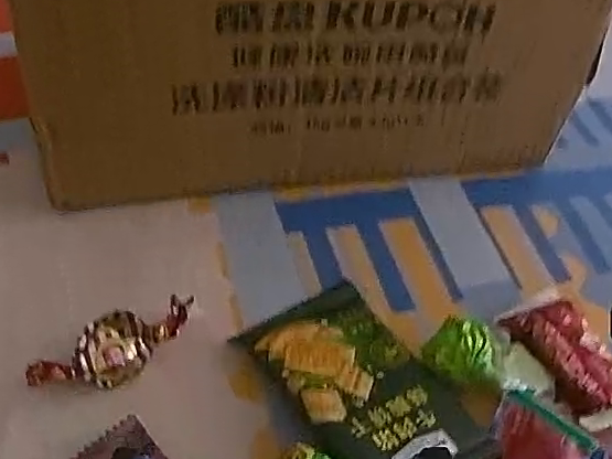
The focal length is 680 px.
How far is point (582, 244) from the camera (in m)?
0.28
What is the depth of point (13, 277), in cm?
25.0
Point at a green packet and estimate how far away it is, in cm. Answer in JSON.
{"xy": [377, 406], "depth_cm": 21.0}
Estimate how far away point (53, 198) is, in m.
0.26
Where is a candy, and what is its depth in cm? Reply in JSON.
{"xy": [114, 351], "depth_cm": 21.6}
